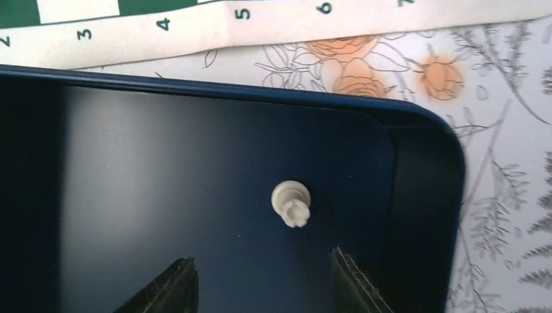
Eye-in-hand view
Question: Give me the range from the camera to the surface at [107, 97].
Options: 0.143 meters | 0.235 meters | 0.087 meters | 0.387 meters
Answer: 0.143 meters

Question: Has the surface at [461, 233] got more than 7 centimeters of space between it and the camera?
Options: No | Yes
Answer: Yes

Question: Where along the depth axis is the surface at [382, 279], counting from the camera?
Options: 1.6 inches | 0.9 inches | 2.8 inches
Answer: 2.8 inches

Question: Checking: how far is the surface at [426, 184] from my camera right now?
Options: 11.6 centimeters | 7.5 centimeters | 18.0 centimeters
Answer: 11.6 centimeters

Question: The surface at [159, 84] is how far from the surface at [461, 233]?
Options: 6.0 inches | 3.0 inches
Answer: 6.0 inches

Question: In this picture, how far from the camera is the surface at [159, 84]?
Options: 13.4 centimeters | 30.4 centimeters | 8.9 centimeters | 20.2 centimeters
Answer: 8.9 centimeters

